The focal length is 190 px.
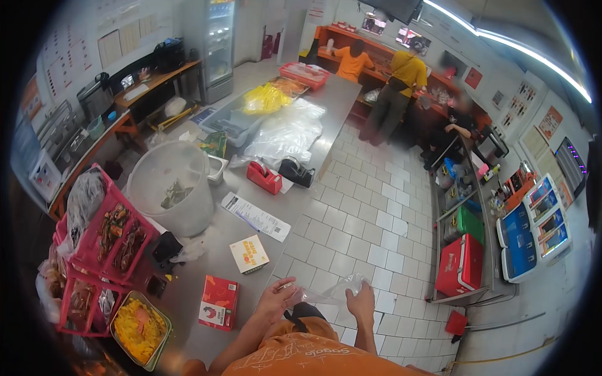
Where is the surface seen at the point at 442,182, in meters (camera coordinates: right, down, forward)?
(1.874, -0.067, 2.079)

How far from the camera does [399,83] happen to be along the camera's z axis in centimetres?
176.9

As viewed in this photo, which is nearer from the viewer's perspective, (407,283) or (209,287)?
(209,287)

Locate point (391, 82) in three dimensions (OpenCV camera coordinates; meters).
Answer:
(1.032, -1.206, 1.795)

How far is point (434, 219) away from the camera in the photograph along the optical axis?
75.86 inches

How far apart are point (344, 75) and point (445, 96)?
1797 millimetres

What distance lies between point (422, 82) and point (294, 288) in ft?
7.413

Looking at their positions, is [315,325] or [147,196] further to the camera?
[147,196]

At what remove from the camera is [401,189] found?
212.7cm

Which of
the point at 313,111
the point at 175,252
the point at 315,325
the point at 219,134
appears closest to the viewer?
the point at 315,325

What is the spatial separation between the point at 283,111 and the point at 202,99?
1.951 metres

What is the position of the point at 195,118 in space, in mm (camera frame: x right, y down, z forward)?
(-726, -474, 1127)

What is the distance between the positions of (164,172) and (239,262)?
1.545ft

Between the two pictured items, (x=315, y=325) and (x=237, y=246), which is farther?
(x=237, y=246)

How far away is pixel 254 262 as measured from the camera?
1.994ft

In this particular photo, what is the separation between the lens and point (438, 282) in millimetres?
1292

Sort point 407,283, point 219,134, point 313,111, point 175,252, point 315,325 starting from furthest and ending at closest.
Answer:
point 407,283 > point 313,111 > point 219,134 > point 175,252 > point 315,325

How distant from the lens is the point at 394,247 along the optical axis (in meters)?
1.681

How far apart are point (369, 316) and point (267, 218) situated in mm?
519

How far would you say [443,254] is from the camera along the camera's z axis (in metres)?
1.453

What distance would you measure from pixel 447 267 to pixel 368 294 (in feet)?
4.808

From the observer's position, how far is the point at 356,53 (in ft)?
6.651

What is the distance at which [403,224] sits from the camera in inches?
73.33
